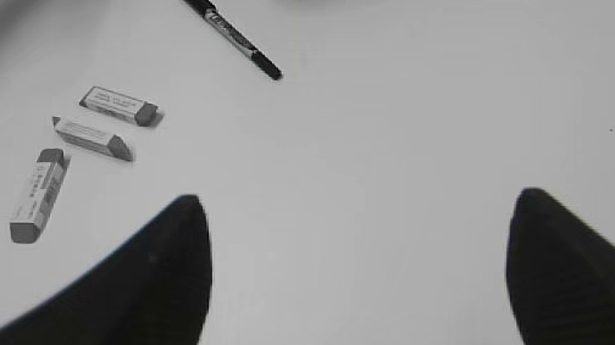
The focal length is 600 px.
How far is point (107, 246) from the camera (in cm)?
37.5
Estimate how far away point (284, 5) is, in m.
0.500
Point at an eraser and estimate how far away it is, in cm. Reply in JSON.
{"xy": [38, 199], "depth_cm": 38.8}
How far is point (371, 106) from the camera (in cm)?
43.0
